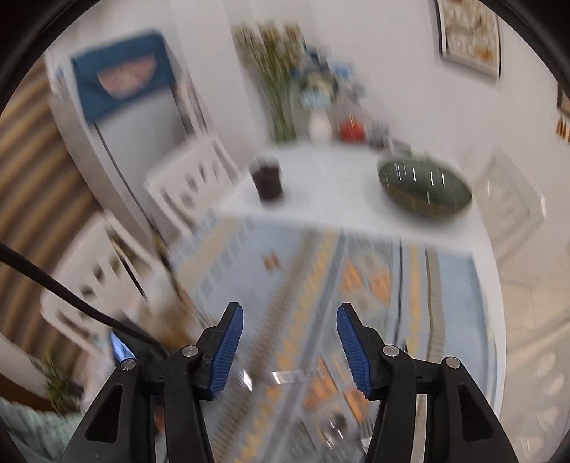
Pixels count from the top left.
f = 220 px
From the lens, the green bowl is about 486 millimeters away.
Measured point to point, the green bowl near column 424, row 187 and the dark cup near column 266, row 176 are 419 millimeters apart.
The dark cup measures 63 millimeters across.
The distance between the lens and the dark cup is 494 millimeters.
